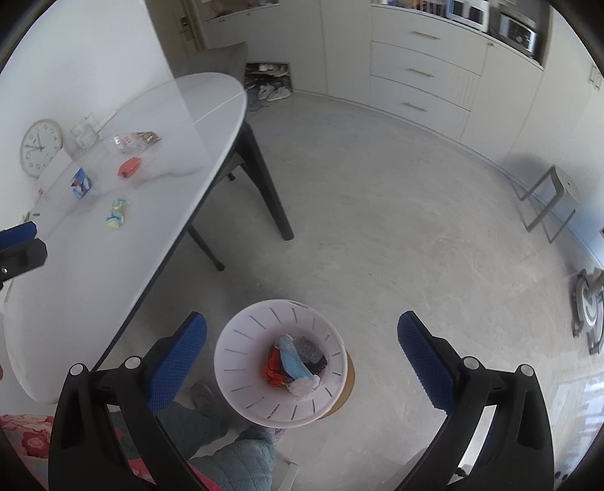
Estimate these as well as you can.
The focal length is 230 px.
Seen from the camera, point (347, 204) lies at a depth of 1.185 meters.
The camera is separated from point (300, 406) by 0.420 meters.
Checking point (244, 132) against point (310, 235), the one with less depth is point (244, 132).
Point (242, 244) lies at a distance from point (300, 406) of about 0.853 meters.
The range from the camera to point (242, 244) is 1.136 meters.
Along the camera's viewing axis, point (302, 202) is 1.223 meters out.
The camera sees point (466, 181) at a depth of 1.196 meters.
